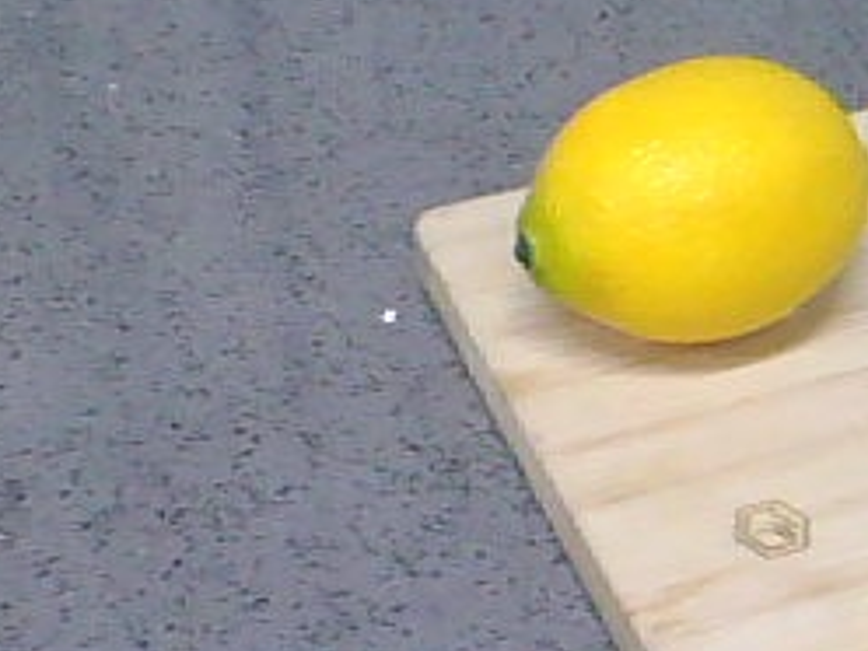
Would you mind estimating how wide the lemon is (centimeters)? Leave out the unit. 7.2
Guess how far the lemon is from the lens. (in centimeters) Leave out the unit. 38.5
